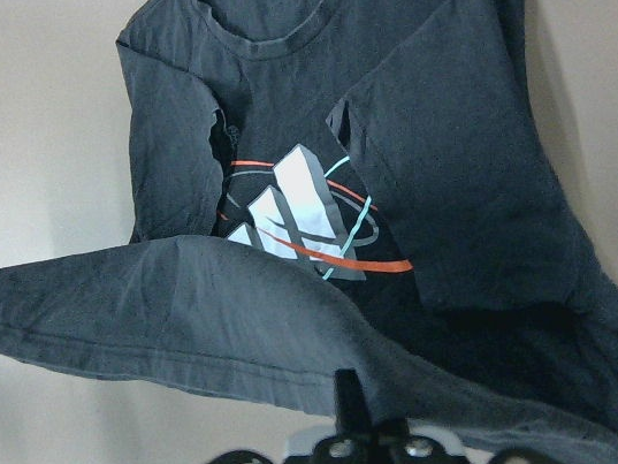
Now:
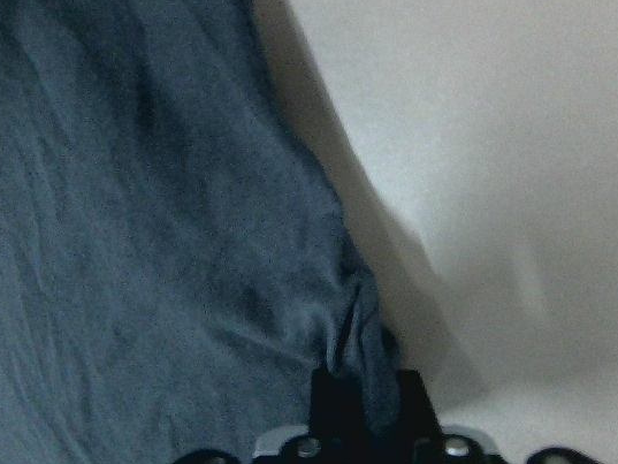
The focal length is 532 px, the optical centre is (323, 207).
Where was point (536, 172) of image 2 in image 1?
out of view
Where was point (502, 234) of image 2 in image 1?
out of view
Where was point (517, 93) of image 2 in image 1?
out of view
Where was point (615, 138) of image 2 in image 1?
out of view
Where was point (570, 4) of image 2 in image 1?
out of view
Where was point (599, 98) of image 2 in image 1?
out of view
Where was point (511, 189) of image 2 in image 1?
out of view
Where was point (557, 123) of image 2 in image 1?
out of view
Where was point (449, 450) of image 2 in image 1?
on the gripper
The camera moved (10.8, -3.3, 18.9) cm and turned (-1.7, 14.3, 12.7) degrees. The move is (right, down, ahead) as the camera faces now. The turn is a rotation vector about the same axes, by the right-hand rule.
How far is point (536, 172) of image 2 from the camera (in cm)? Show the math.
Match in image 1: out of view, so can't triangulate
Estimated depth ≈ 14.1 cm
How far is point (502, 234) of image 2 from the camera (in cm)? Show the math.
Match in image 1: out of view, so can't triangulate
Estimated depth ≈ 14.6 cm
